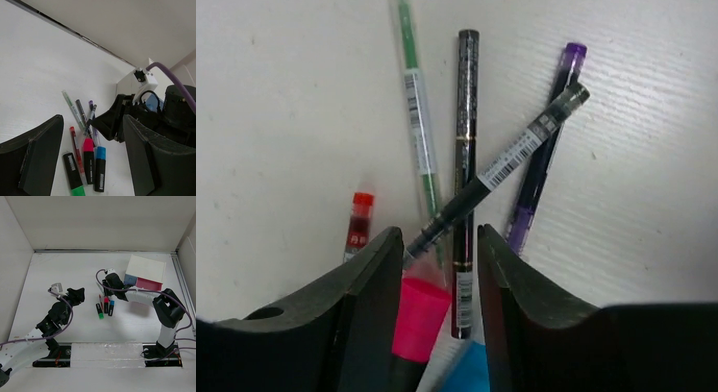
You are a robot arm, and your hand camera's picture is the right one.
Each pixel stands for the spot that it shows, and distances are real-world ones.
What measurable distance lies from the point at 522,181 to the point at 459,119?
0.134 feet

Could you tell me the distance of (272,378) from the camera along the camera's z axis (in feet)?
0.17

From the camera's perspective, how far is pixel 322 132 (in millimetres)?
198

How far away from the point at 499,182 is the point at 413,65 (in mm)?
67

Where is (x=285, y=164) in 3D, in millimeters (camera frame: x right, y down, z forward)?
(-85, -16, 201)

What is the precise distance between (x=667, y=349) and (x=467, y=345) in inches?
7.09

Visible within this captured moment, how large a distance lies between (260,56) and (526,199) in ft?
0.48

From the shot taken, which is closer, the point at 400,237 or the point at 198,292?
the point at 400,237

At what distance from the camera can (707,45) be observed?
0.18 metres

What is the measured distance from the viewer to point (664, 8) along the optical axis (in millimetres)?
179

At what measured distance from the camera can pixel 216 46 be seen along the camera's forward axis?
0.653 feet

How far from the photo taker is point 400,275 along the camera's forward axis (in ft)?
0.46

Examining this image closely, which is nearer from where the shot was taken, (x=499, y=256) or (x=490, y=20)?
(x=499, y=256)

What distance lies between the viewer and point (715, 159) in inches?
7.19

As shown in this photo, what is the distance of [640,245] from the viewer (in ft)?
0.62

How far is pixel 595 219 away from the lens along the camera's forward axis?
0.19 meters

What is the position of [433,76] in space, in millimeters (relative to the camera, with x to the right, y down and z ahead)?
(-11, -56, 191)

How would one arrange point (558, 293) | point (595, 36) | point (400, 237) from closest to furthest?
1. point (558, 293)
2. point (400, 237)
3. point (595, 36)

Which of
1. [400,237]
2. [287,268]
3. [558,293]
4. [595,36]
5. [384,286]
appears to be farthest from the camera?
[287,268]

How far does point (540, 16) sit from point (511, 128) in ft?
0.17

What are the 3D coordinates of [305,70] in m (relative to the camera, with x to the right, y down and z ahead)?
(-0.073, -0.061, 0.196)

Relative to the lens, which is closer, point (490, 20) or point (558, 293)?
point (558, 293)

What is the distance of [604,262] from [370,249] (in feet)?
0.39
